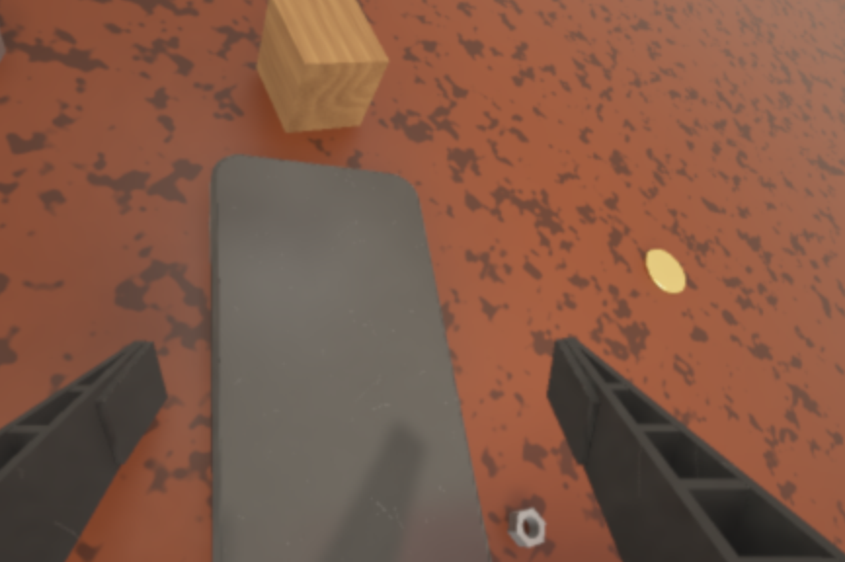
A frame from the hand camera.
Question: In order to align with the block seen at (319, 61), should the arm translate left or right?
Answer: left

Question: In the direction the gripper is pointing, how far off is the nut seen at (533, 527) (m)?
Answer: roughly 0.007 m

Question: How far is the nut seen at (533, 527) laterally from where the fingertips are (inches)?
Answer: 2.1 in to the right

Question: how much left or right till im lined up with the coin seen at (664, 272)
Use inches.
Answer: 5.4 in to the right

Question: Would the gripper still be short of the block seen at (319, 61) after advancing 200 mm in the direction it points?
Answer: no

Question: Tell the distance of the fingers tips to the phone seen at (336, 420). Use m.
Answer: roughly 0.027 m

